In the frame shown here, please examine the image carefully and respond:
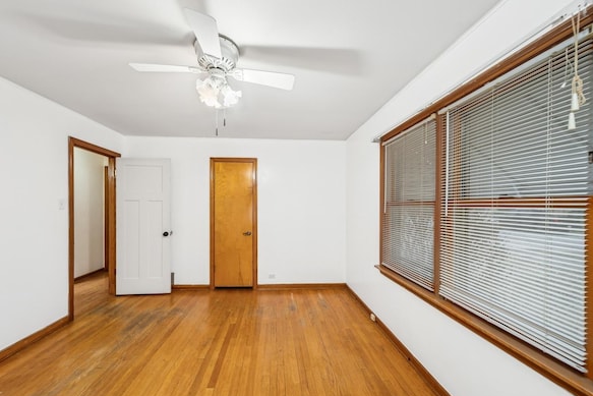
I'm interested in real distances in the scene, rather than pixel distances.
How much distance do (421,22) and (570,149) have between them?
987 mm

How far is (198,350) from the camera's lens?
2.20 metres

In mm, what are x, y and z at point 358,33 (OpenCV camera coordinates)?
(375, -1003, 1495)

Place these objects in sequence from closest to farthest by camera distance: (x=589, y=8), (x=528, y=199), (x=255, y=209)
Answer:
(x=589, y=8), (x=528, y=199), (x=255, y=209)

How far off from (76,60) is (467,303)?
3151 mm

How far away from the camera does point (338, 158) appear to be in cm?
403

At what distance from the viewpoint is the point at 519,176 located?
1.22 m

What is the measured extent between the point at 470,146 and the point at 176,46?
6.54ft

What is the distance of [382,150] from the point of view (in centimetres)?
267

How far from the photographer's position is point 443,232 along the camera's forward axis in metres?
1.73

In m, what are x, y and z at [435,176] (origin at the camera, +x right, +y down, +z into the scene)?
(1.03, -0.16, 1.82)

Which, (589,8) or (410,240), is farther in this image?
(410,240)

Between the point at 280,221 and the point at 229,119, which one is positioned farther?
the point at 280,221

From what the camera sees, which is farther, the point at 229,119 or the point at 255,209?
the point at 255,209

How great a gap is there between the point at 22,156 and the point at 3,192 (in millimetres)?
383

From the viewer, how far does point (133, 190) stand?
3.54 m

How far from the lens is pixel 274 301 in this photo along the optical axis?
3.36 meters

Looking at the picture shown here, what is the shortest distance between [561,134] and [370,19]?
107 cm

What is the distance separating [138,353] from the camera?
215 cm

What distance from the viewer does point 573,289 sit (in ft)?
3.23

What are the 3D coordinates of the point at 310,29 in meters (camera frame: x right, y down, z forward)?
(0.08, -1.00, 1.45)

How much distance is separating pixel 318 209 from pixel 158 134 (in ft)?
9.07

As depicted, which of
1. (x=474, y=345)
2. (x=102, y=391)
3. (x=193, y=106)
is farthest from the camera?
(x=193, y=106)
